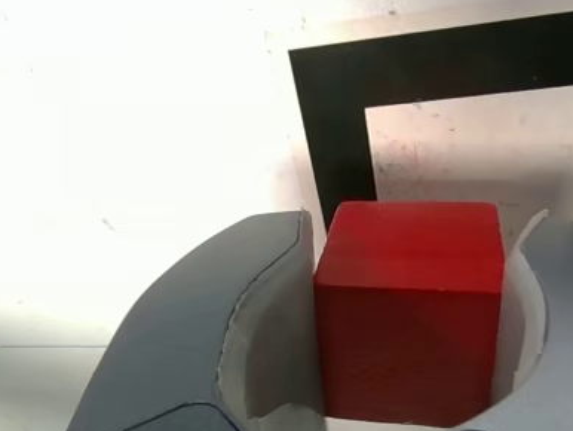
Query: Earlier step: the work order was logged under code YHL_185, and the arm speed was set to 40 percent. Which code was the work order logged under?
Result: YHL_185
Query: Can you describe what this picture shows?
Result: A red block sits between two grey gripper fingers above a pale surface with a thick black angled marking.
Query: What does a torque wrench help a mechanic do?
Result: It helps tighten a bolt or nut to a set torque.
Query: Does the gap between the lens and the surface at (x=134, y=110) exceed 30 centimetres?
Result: no
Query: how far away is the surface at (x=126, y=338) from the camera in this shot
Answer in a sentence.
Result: From the lens, the surface at (x=126, y=338) is about 8.7 centimetres away.
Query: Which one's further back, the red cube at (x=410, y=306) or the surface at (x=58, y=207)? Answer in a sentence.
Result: Between the red cube at (x=410, y=306) and the surface at (x=58, y=207), the more distant from the lens is the surface at (x=58, y=207).
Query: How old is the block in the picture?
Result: Can't tell from the photo.
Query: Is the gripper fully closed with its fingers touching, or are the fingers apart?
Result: Apart, with a block between them.
